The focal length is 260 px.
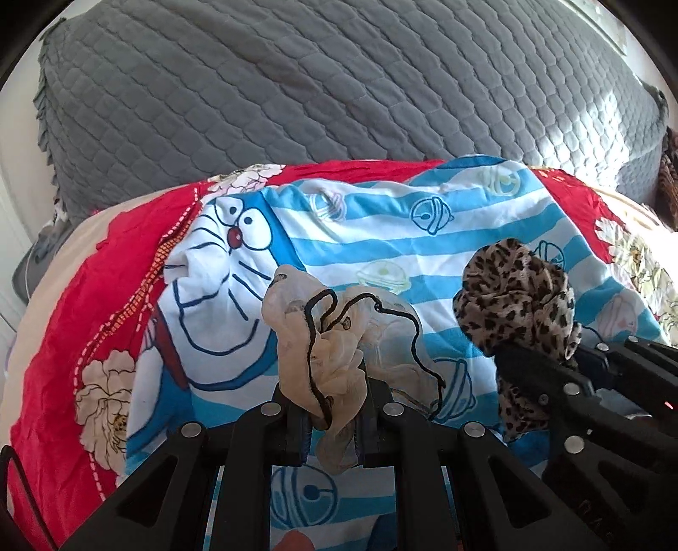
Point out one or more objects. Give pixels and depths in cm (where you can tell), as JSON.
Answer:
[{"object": "dangling cord", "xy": [415, 347]}, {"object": "beige scarf", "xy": [321, 335], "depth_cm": 9.5}]

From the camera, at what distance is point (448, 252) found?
0.195 metres

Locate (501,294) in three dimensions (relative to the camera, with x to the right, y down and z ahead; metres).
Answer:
(0.075, 0.002, 0.101)

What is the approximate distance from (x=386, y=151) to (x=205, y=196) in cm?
28.8

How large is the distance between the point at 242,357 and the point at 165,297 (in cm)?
6.1

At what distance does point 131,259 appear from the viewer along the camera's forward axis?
0.217 metres

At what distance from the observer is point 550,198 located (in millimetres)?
168

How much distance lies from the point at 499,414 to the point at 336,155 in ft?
1.344

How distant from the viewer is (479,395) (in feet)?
0.401

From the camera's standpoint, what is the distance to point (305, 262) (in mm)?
201

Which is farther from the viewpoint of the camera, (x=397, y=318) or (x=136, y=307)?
(x=136, y=307)

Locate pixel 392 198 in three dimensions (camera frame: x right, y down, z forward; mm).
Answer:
(45, -73, 196)

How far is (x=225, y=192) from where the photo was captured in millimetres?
280

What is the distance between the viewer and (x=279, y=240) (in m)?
0.197

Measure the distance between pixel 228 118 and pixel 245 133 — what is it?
4.2 cm

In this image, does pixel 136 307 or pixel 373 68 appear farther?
pixel 373 68

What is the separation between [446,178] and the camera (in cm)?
20.0

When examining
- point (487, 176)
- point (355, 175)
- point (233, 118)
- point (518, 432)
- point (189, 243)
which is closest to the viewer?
point (518, 432)
